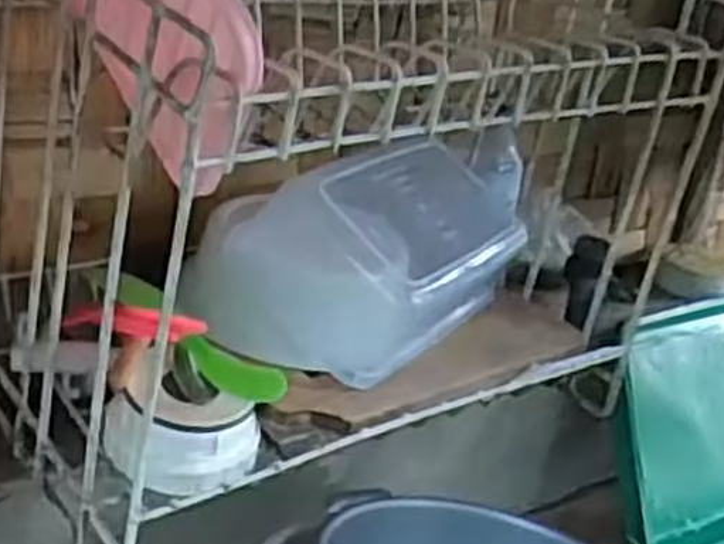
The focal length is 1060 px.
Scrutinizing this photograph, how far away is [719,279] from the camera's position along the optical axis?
1159 mm

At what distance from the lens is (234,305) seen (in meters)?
0.693

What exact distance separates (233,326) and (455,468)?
14.99 inches

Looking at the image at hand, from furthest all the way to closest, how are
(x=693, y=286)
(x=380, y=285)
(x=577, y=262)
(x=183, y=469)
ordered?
1. (x=693, y=286)
2. (x=577, y=262)
3. (x=380, y=285)
4. (x=183, y=469)

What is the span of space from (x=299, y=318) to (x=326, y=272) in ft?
0.116

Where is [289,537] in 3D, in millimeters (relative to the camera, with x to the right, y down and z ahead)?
(-49, 181, 728)

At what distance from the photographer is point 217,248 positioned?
0.717 meters

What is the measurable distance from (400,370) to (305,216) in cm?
11.9

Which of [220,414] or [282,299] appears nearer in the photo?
[220,414]

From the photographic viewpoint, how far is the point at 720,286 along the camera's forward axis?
45.40 inches

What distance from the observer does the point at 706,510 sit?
1.120 m

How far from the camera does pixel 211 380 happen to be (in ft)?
2.003

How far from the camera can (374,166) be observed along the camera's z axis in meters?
0.739

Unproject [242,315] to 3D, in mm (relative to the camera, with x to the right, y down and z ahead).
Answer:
(-78, 28, 692)

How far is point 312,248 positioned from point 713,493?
0.656 m

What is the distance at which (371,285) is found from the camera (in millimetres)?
658

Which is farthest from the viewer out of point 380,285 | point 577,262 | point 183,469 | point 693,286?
point 693,286

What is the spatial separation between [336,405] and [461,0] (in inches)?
13.91

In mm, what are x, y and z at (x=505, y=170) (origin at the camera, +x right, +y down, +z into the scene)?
(122, -87, 914)

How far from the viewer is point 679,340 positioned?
1.145m

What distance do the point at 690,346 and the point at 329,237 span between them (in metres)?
0.623

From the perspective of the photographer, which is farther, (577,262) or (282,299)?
(577,262)

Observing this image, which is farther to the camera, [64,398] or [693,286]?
[693,286]
